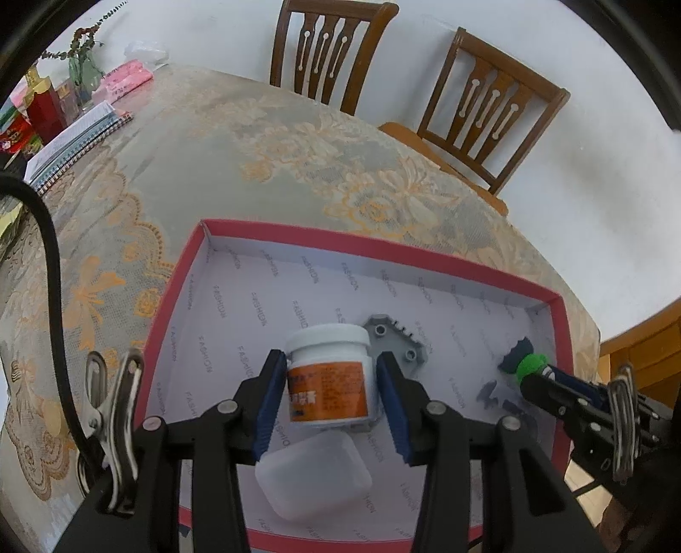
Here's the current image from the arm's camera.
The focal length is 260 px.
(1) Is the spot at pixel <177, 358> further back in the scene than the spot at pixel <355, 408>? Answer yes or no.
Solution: Yes.
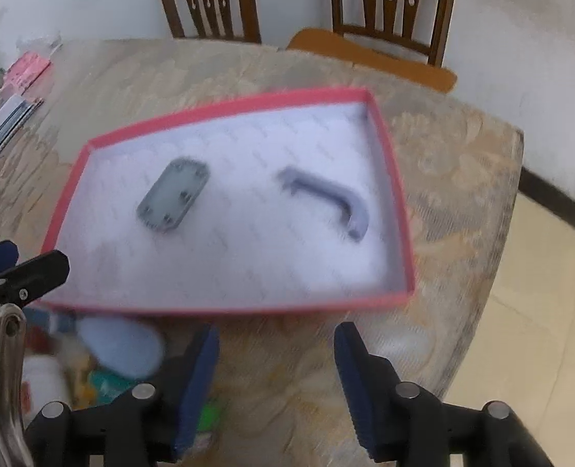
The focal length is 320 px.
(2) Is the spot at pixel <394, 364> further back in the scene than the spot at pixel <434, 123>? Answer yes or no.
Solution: No.
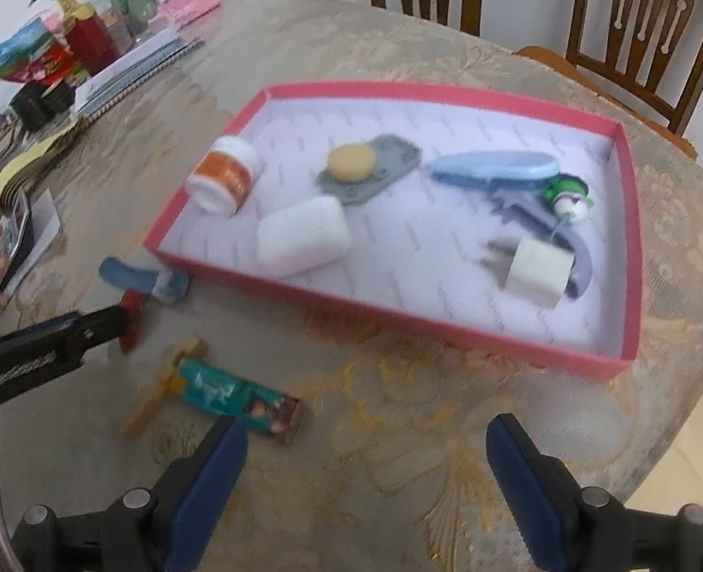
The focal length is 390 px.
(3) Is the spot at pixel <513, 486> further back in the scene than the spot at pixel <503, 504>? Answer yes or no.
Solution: No.
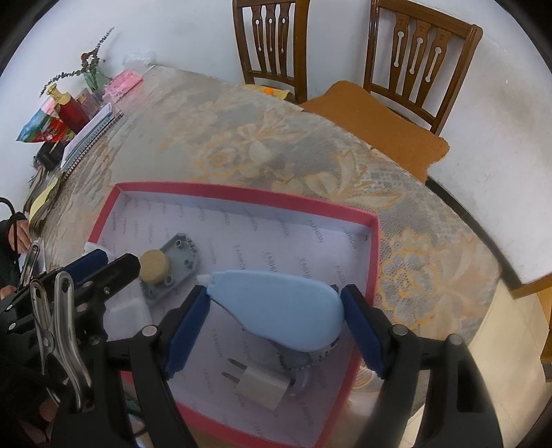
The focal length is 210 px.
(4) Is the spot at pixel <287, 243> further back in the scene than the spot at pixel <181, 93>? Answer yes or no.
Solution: No.
